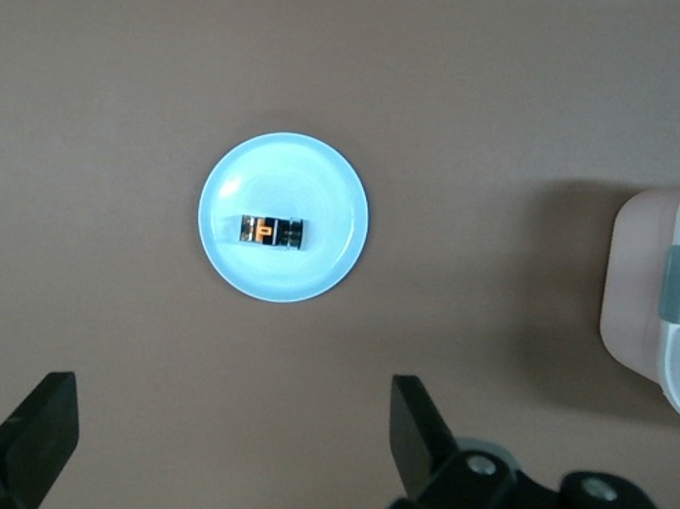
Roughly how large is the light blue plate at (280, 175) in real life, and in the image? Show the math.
Real size ≈ 18.8 cm
Edges: (198, 218), (368, 218)
Apparent size = 368 − 198 = 170 px
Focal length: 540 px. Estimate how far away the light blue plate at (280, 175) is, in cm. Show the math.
Depth = focal length × real size / apparent size = 540 × 18.8 / 170 = 59.7 cm
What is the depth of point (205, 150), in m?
0.61
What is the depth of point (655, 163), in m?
0.59
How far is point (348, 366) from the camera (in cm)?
60.1
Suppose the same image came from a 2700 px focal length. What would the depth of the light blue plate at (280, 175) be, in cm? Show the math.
Depth = focal length × real size / apparent size = 2700 × 18.8 / 170 = 298.6 cm
